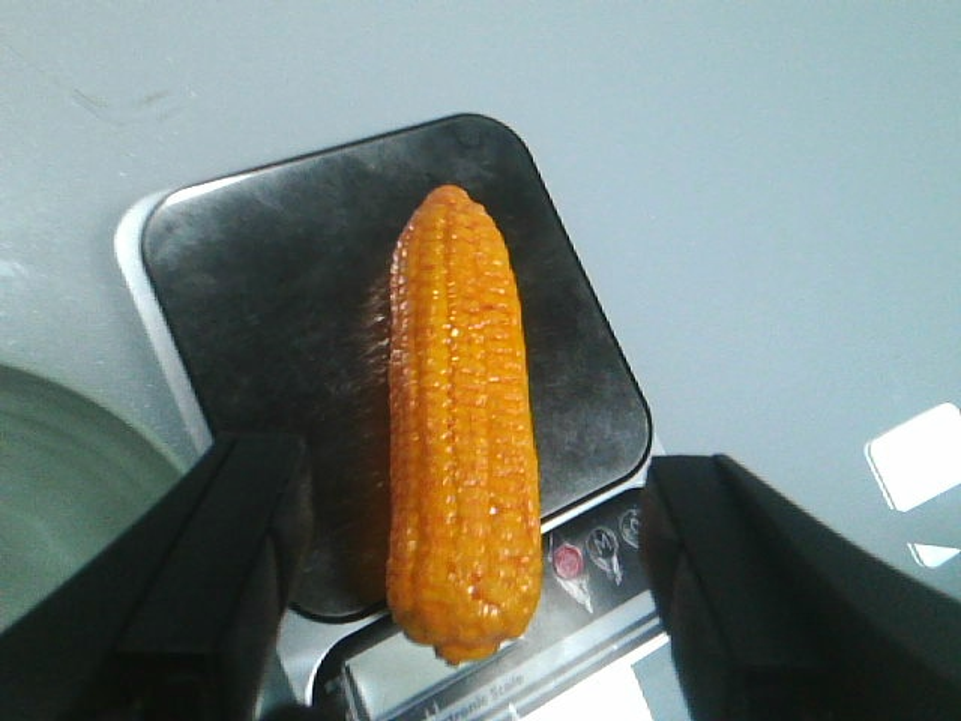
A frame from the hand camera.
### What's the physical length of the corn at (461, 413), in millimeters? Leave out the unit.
133

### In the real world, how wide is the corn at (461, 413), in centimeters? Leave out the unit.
3.9

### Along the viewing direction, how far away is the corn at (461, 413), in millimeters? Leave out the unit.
196

